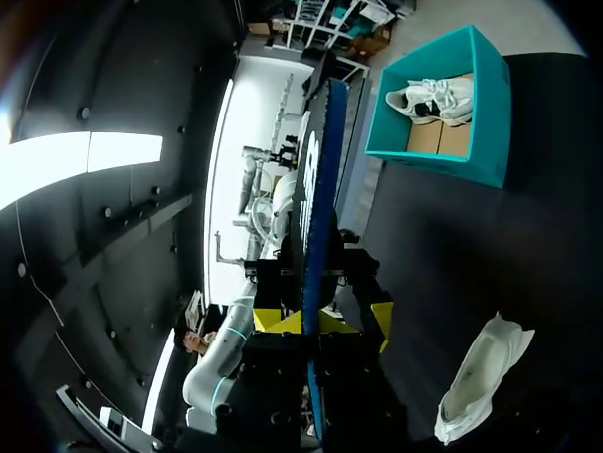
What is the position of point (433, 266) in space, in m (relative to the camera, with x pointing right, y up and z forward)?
(0.307, -0.091, 0.413)

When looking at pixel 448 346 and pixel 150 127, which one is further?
pixel 150 127

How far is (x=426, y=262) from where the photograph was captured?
44.0cm

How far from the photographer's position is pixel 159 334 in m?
3.572

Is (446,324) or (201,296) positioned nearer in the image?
(446,324)

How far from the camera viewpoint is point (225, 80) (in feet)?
11.898

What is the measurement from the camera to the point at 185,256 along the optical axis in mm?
4811

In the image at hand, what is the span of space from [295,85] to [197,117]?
2.269 metres

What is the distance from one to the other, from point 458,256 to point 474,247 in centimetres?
4.6

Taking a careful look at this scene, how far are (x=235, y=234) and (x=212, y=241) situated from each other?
0.669m

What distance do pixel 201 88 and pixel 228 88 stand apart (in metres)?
0.669

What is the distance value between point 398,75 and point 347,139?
0.671m

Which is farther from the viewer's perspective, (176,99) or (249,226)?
(176,99)

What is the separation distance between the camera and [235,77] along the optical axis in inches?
146.22

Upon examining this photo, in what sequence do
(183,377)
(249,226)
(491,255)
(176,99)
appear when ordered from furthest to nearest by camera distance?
(183,377), (176,99), (249,226), (491,255)

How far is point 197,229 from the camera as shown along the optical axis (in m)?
4.678

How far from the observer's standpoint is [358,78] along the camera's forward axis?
2.914 m

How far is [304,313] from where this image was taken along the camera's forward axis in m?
0.085

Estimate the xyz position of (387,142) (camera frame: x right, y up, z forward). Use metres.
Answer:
(0.251, 0.251, 0.548)

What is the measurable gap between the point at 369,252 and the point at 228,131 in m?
4.478

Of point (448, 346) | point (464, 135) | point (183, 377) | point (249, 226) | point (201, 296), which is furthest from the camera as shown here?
point (201, 296)

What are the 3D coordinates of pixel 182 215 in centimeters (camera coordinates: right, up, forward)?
(-288.9, 28.6, 449.7)

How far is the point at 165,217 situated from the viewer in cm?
319.0
